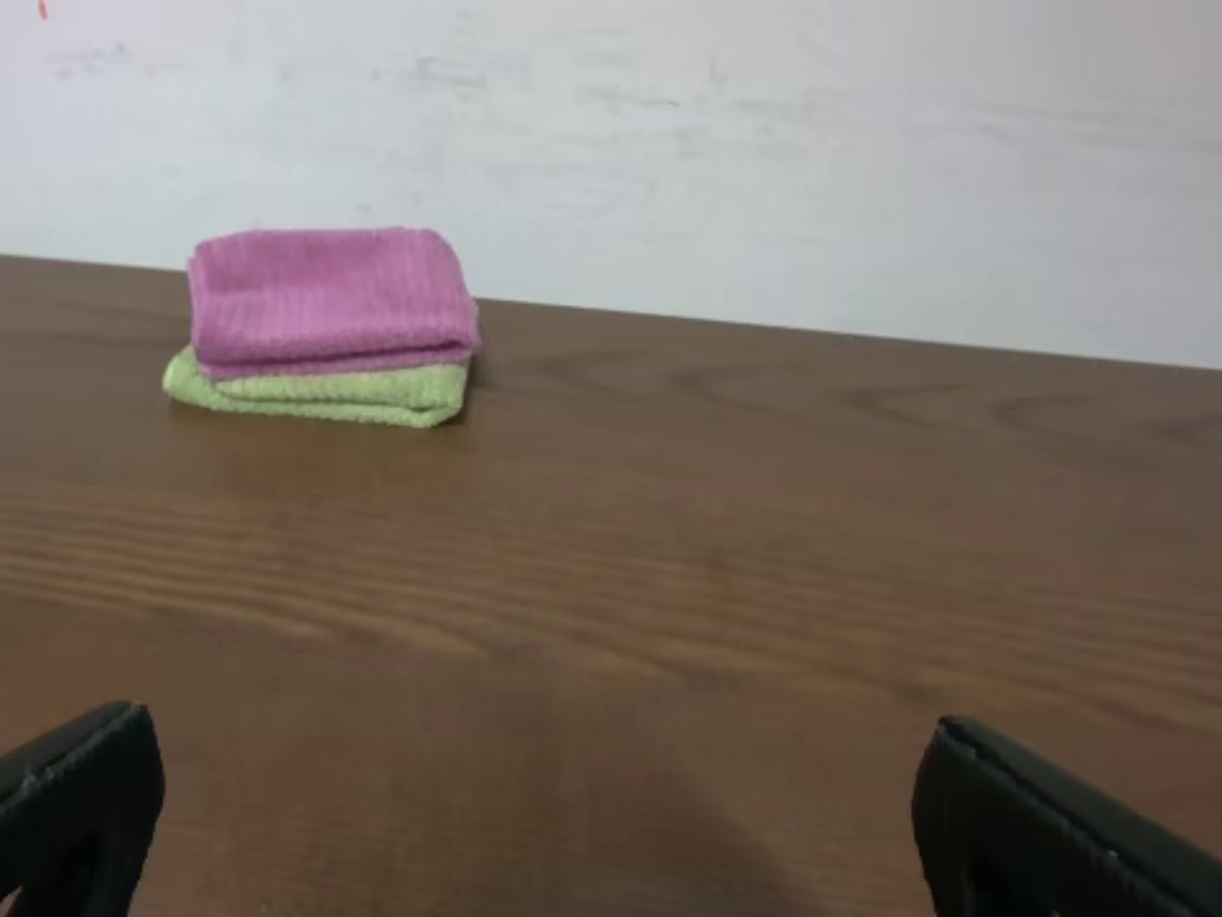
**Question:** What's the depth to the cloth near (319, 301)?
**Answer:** About 46.6 cm

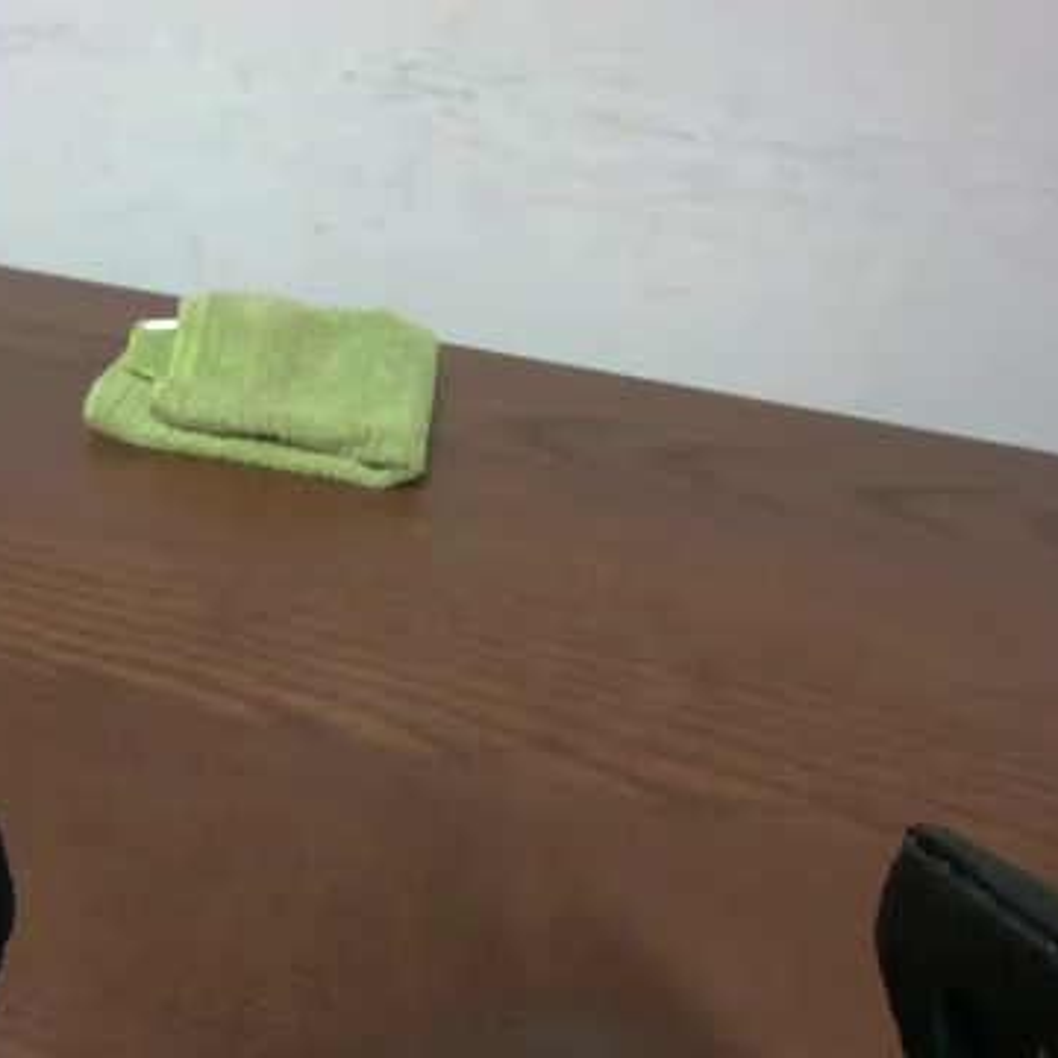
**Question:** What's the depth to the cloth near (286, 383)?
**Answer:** About 48.2 cm

